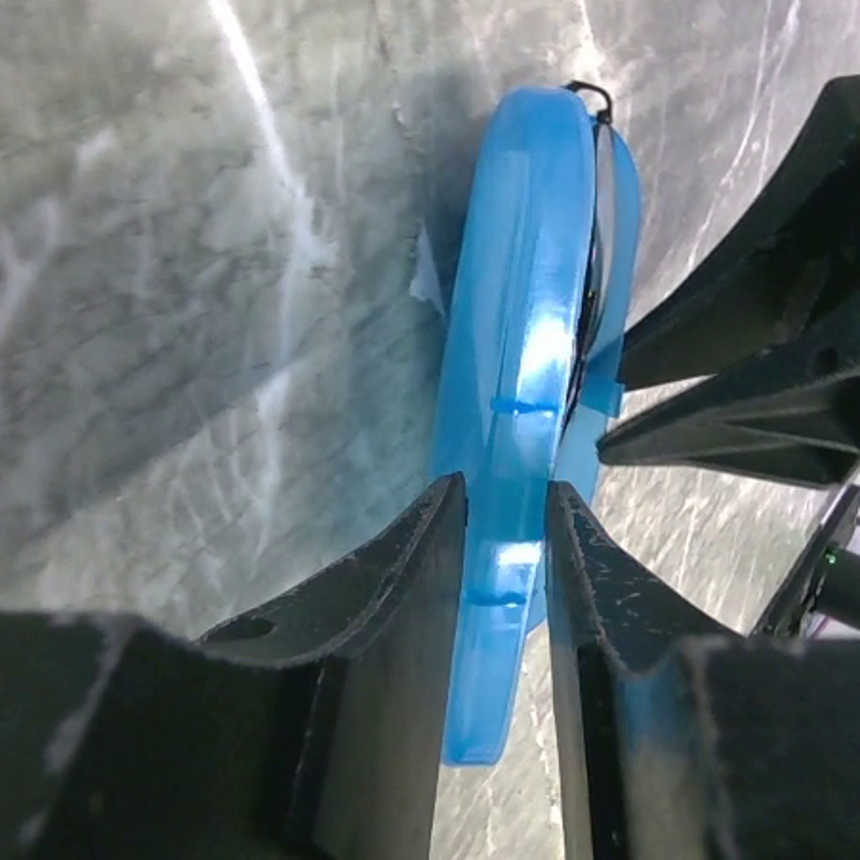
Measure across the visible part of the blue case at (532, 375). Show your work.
Physical size ≈ 16.1 cm
Edge pixels: (480, 764), (570, 93)
Apparent size = √((570 - 480)² + (764 - 93)²) = 677 px
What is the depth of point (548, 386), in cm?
16.0
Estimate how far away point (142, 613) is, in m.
0.160
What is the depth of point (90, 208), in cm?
12.9
